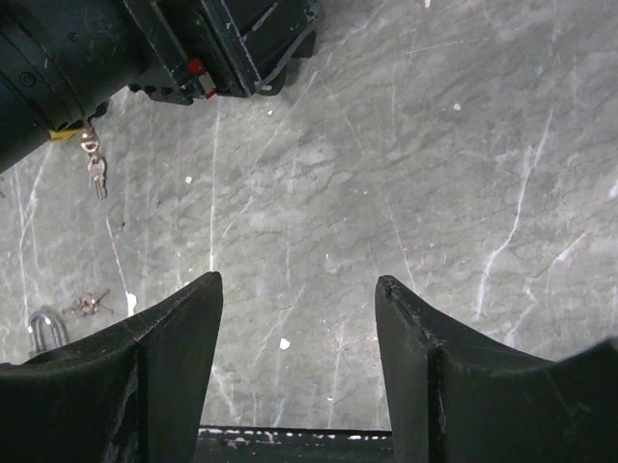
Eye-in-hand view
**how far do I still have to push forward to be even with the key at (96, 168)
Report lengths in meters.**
The key at (96, 168): 0.23 meters.

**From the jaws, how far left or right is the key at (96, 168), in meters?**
Maybe 0.21 meters to the left.

